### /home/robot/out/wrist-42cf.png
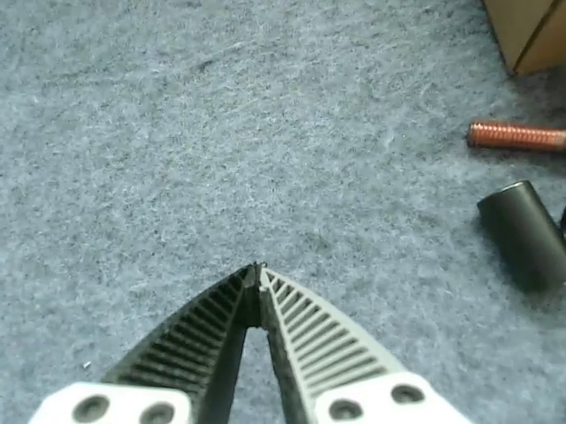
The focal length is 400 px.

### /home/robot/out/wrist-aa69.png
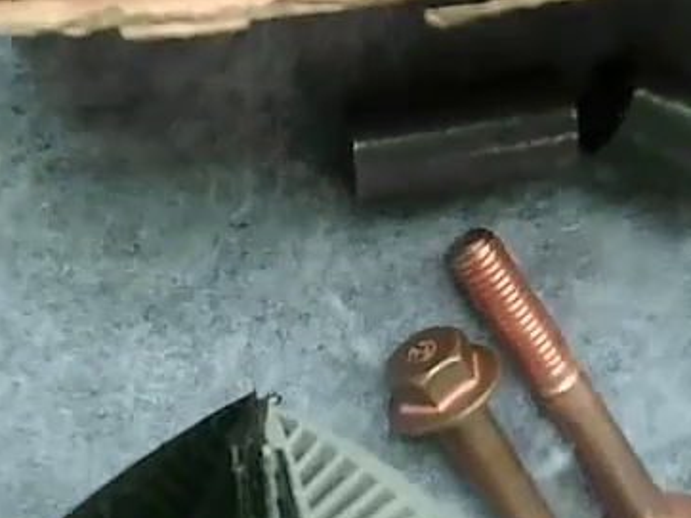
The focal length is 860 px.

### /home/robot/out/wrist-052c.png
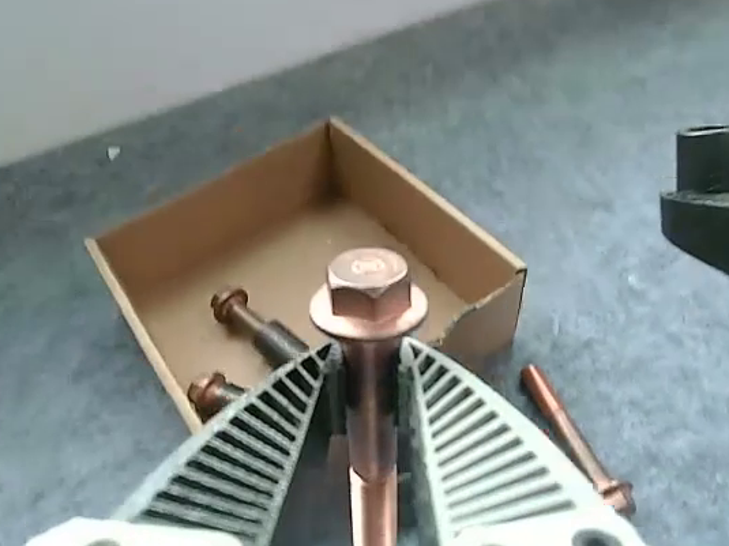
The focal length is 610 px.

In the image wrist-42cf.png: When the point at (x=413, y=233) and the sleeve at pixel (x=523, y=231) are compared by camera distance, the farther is the point at (x=413, y=233).
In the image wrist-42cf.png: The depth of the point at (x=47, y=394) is 16.1 cm.
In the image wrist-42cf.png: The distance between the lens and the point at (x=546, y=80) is 14.9 cm.
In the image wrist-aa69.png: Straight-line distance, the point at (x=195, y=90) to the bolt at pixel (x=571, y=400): 8.3 cm.
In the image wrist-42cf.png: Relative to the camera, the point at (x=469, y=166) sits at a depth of 14.8 cm.
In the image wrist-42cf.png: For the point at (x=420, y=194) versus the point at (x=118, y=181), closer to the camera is the point at (x=420, y=194).
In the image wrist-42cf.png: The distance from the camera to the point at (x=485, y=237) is 14.1 cm.
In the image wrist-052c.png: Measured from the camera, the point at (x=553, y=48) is 48.2 cm away.
